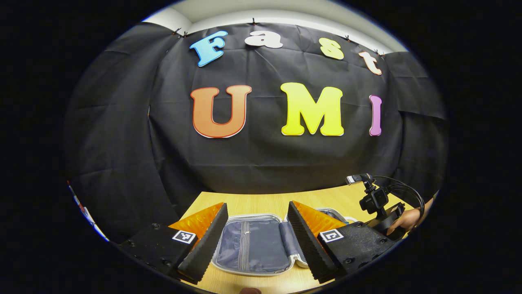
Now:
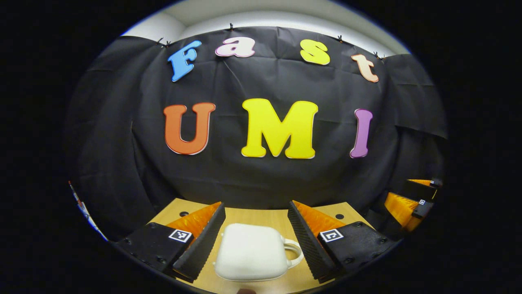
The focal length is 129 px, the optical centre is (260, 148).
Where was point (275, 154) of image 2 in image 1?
[312, 132]
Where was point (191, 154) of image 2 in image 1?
[226, 136]
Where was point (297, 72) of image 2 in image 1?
[320, 64]
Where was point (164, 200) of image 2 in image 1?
[185, 198]
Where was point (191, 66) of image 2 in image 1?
[221, 52]
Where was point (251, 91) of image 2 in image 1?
[287, 76]
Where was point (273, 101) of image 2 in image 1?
[306, 85]
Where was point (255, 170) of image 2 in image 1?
[295, 148]
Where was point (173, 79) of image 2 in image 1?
[200, 64]
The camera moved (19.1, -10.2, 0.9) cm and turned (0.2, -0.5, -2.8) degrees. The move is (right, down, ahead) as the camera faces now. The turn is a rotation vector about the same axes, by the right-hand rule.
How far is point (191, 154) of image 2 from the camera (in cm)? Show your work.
Same point in image 1: (226, 136)
Lens distortion: too large to triangulate
Depth ≈ 57.7 cm
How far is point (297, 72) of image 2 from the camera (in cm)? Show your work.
Same point in image 1: (320, 64)
Lens distortion: too large to triangulate
Depth ≈ 50.5 cm
